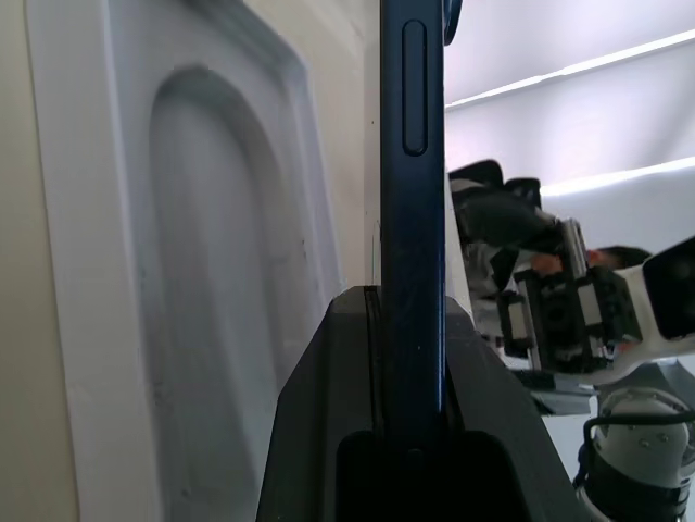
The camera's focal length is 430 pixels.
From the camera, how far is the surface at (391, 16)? Maybe 2.5in.
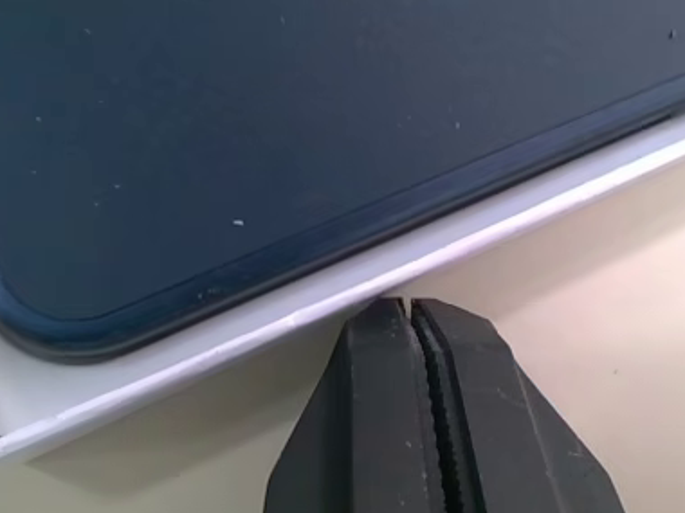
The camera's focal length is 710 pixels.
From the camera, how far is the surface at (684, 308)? Maybe 4.7in.
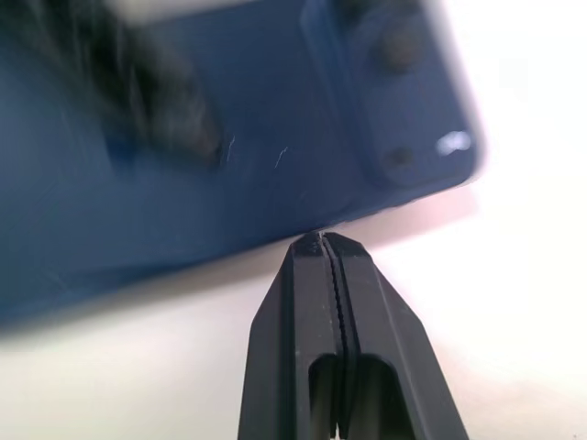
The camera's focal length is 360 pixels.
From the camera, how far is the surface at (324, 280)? Maybe 2.8in.
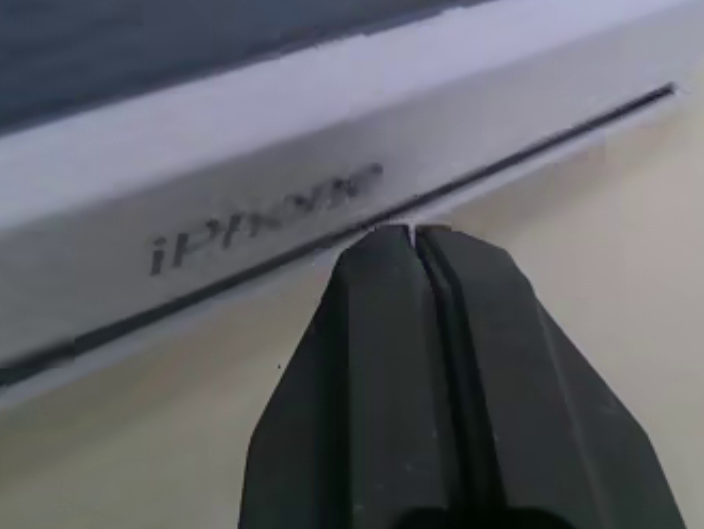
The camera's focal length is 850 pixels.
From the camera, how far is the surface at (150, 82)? Maybe 3.2in.
